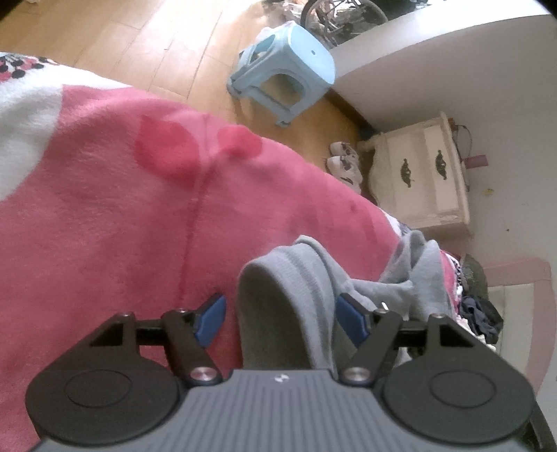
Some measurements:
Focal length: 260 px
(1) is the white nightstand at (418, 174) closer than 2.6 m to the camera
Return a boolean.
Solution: true
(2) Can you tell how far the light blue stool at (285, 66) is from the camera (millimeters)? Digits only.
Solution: 704
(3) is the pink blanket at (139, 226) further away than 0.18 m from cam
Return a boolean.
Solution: false
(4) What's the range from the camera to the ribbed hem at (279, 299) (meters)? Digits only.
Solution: 0.139
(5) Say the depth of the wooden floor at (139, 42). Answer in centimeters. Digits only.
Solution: 55.9
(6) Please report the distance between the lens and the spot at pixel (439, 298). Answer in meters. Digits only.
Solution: 0.293
